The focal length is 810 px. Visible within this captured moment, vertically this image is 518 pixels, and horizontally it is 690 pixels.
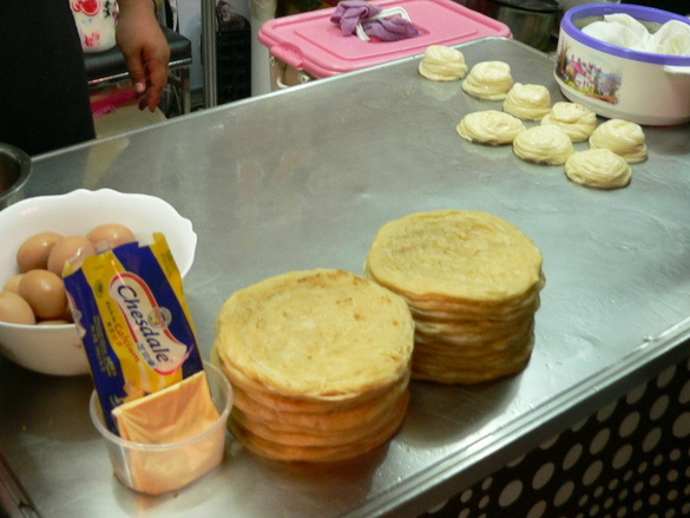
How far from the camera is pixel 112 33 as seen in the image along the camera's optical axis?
2710mm

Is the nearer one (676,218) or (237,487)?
(237,487)

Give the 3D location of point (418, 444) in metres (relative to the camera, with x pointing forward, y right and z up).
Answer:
(0.89, 0.08, -0.20)

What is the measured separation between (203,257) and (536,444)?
0.53 m

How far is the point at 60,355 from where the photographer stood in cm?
88

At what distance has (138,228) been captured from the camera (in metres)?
1.04

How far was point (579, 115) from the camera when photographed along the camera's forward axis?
1.58 meters

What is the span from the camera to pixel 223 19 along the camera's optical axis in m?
3.57

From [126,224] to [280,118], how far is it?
56cm

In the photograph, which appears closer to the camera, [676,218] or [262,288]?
[262,288]

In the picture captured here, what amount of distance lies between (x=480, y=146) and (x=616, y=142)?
0.24 m

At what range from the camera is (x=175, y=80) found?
9.88ft

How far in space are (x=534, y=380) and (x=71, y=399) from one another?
54 centimetres

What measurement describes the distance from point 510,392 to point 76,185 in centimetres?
76

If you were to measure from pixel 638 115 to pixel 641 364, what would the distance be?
2.41 ft

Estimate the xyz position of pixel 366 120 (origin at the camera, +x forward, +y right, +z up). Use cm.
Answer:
(156, 4, 26)

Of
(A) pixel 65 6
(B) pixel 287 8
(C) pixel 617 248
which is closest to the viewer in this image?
(C) pixel 617 248

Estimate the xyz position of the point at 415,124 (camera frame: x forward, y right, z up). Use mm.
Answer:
(1569, 137, 260)

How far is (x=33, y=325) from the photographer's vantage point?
2.85ft

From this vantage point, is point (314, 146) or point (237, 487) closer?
point (237, 487)

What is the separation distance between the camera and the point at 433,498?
843 millimetres

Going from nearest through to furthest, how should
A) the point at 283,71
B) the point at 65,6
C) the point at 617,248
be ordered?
the point at 617,248 → the point at 65,6 → the point at 283,71

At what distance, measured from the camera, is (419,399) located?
952mm
